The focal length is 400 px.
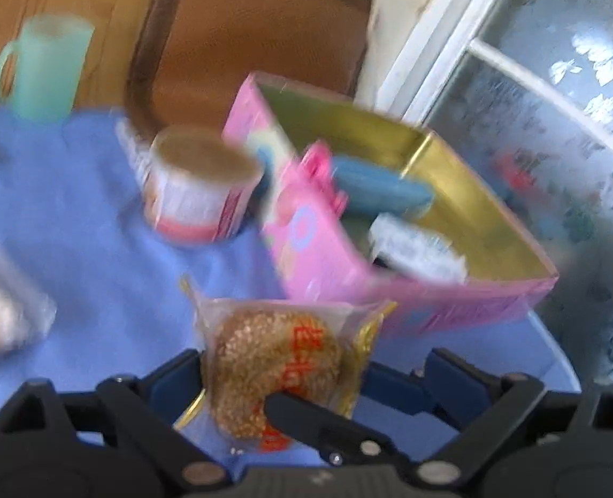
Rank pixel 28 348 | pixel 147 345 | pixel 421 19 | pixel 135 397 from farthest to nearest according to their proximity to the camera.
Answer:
pixel 421 19 → pixel 147 345 → pixel 28 348 → pixel 135 397

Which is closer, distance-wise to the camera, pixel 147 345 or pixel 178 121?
pixel 147 345

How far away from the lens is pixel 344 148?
20.95 inches

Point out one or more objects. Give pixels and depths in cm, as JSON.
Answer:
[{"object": "blue cloth", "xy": [71, 215], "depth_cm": 25.1}, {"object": "round lidded tub", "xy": [200, 183], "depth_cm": 25.5}, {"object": "pink tin", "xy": [312, 247], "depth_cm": 26.1}, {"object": "mint mug", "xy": [45, 66], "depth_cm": 29.5}]

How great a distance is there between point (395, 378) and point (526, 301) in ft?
0.952

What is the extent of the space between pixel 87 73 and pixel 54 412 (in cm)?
47.1

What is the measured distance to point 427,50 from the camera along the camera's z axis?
63.9 centimetres

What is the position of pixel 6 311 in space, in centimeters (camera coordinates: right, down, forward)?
(-15.5, 3.1, 16.1)

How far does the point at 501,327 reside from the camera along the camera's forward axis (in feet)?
1.241

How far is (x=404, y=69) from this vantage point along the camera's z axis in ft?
2.190

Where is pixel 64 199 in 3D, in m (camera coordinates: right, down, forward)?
(-0.182, -0.038, 0.259)

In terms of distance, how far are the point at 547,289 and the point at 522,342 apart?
0.064 metres

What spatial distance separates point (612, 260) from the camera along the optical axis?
460 mm

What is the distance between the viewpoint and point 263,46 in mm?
488

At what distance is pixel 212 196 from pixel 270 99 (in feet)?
0.752

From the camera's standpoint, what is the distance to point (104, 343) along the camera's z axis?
19.3 centimetres

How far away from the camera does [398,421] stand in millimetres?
236

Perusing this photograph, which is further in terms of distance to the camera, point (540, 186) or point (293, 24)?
point (540, 186)
